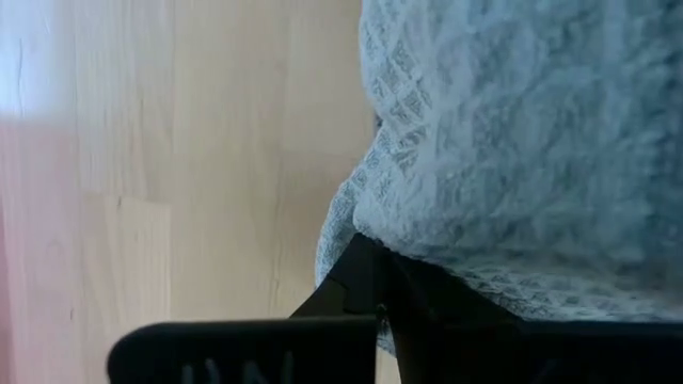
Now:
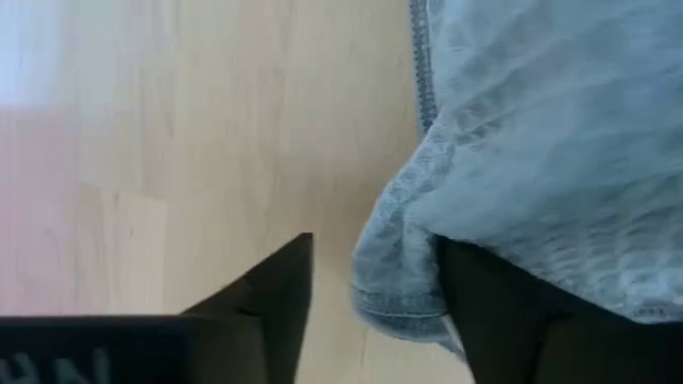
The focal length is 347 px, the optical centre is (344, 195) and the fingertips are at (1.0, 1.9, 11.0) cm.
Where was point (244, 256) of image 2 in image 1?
[252, 259]
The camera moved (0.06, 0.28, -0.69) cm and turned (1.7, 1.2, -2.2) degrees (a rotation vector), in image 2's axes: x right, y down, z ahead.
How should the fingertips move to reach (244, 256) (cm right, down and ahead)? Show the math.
In image 1: (252, 259)
Lens distortion: small
Corrected for the turn = (252, 259) rotated by (-1.7, -1.2, 2.2) degrees = (241, 266)
Parallax in y = 266 - 256 = 10 px
Pixels from centre = 266 - 195 = 71 px
Depth = (focal length * move down - pixels from centre * move ahead) / parallax = (347 * 0.28 - 71 * (-0.69)) / 10 = (97.16 - (-48.99)) / 10 = 146.15 / 10 = 14.6 cm
Right of the camera = (x - centre x) * depth / focal length = (244 - 344) * 14.6 / 347 = -4.2 cm
Down from the camera = (y - centre y) * depth / focal length = (256 - 195) * 14.6 / 347 = 2.6 cm
From the fingertips = (right, down, depth) - fingertips = (-4.2, 2.6, 14.6) - (1.0, 1.9, 11.0) = (-5.2, 0.7, 3.6) cm
If I closed now, would that point be between the fingertips? no
